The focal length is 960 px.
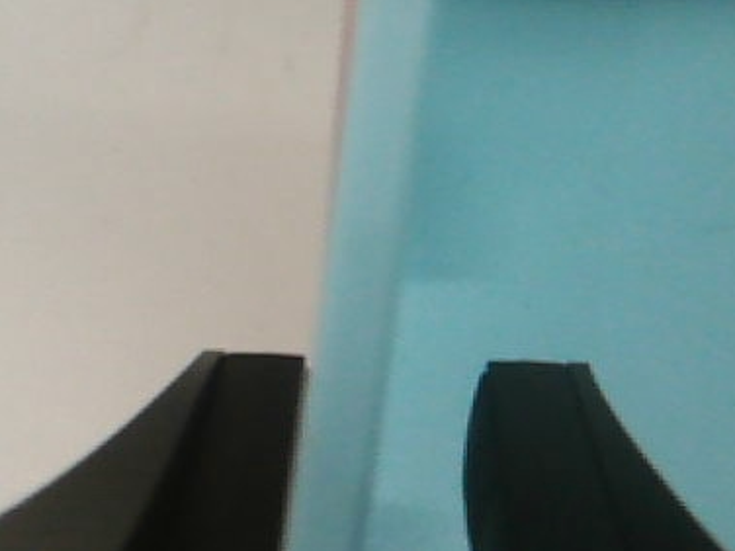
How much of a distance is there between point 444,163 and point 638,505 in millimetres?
126

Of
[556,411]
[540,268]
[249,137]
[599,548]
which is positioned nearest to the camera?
[599,548]

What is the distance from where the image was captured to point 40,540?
0.077 meters

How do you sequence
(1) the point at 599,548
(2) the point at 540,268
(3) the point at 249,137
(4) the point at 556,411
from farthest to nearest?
1. (3) the point at 249,137
2. (2) the point at 540,268
3. (4) the point at 556,411
4. (1) the point at 599,548

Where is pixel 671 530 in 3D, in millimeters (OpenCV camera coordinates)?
(27, 22, 86)

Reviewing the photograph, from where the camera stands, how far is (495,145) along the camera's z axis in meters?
0.199

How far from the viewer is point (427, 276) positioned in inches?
8.52

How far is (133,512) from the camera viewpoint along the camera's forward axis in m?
0.080

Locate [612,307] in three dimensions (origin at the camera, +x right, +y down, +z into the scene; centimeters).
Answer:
(5.1, 0.7, 20.1)

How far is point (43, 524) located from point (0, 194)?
9.03 inches

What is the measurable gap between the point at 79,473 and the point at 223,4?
18.8cm

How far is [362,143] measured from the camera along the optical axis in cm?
20.8

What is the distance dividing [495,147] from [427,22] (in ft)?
0.097

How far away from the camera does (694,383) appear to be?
0.663 ft

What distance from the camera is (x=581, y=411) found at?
0.340 ft

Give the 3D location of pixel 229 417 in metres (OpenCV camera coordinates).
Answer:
(-0.014, 0.015, 0.103)

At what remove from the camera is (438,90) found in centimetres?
20.0

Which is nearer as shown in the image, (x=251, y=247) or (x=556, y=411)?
(x=556, y=411)

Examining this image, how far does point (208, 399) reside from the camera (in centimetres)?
10.5

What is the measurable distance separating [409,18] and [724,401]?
10.2cm

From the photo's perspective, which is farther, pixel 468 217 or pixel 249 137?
pixel 249 137

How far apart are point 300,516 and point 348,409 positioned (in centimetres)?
1.7

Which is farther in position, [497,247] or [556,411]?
[497,247]
